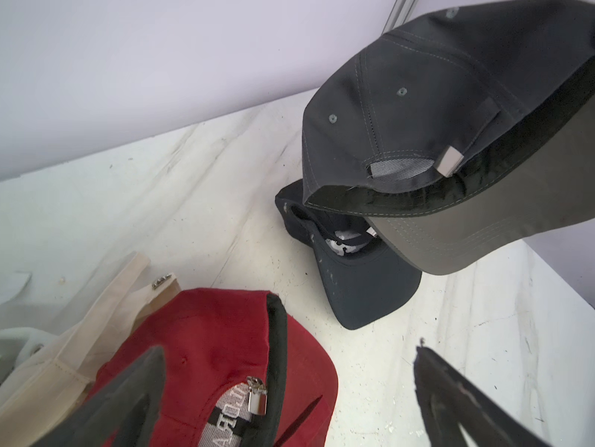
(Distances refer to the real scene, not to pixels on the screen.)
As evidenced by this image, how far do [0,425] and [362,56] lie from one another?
348 millimetres

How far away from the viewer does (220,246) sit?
0.34 meters

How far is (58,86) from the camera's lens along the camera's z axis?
29.9 centimetres

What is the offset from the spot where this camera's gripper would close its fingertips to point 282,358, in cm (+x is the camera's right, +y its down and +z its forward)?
(-1.2, 7.0, 14.2)

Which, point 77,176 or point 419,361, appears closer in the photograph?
point 419,361

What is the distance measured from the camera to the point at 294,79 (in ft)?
1.73

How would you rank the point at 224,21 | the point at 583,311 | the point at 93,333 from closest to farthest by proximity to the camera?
the point at 93,333
the point at 224,21
the point at 583,311

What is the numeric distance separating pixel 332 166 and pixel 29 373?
0.27 meters

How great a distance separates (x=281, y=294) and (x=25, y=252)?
30.4 centimetres

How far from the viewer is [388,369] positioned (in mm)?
321

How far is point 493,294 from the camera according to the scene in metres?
0.42

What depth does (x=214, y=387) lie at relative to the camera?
24.5 centimetres

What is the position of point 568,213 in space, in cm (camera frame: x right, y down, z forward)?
(21.2, -0.8, 20.1)

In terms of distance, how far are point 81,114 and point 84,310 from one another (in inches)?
9.79

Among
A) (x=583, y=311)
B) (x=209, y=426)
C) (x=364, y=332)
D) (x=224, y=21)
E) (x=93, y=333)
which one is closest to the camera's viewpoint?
(x=93, y=333)

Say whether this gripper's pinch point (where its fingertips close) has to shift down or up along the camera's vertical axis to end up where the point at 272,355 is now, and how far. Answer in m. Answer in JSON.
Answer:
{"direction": "down", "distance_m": 0.067}

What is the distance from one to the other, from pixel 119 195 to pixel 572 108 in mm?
460

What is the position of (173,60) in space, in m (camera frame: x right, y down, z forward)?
(-0.180, -0.222, 0.358)

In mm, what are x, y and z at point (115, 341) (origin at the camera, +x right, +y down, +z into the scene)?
(-159, 96, 215)

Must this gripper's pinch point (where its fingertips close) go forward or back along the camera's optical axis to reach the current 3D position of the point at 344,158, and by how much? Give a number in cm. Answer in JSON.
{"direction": "forward", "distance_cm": 13.1}

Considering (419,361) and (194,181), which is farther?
(194,181)

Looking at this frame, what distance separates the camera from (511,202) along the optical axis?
0.21 meters

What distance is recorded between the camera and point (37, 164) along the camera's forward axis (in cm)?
35.0

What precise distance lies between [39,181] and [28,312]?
0.17 m

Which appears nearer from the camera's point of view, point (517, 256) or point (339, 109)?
point (339, 109)

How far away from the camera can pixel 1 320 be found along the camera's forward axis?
9.85 inches

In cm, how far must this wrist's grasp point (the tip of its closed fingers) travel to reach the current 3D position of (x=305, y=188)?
16.8
